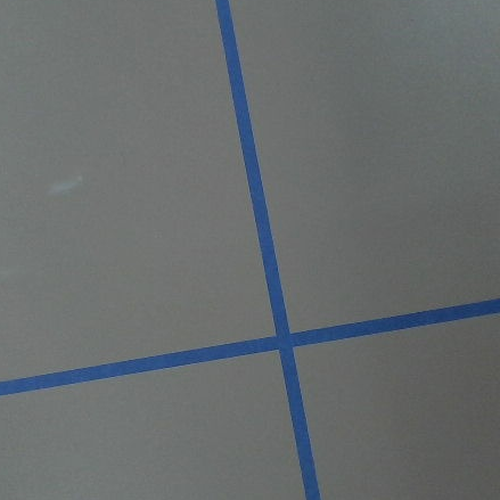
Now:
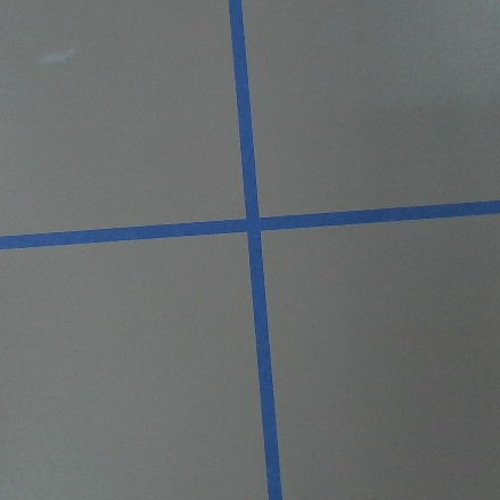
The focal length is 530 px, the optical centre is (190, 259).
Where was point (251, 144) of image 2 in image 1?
[273, 257]
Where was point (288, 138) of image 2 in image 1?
[311, 247]
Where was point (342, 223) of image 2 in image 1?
[376, 332]
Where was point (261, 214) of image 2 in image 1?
[291, 330]
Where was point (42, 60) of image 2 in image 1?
[51, 191]
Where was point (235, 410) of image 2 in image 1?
out of view
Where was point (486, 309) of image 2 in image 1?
out of view
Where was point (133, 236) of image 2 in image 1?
[161, 365]
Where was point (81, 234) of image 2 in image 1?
[107, 367]
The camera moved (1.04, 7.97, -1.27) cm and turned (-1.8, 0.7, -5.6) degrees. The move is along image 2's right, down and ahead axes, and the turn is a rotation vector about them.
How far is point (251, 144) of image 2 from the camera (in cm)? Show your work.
Same point in image 1: (273, 257)
Lens distortion: small
Without the rotation = (273, 257) rotated by (1.8, -0.7, 5.6) degrees = (267, 248)
Shift in y = 248 - 144 = 104 px
Pixels from centre = 248 - 259 = -11 px
Depth = (focal length * move down - pixels from centre * move ahead) / shift = (530 * 7.97 - (-11) * (-1.27)) / 104 = (4224.1 - 13.97) / 104 = 4210.13 / 104 = 40.5 cm
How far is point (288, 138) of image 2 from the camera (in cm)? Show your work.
Same point in image 1: (311, 247)
Lens distortion: small
Without the rotation = (311, 247) rotated by (1.8, -0.7, 5.6) degrees = (306, 242)
Shift in y = 242 - 138 = 104 px
Pixels from centre = 242 - 259 = -17 px
Depth = (focal length * move down - pixels from centre * move ahead) / shift = (530 * 7.97 - (-17) * (-1.27)) / 104 = (4224.1 - 21.59) / 104 = 4202.51 / 104 = 40.4 cm
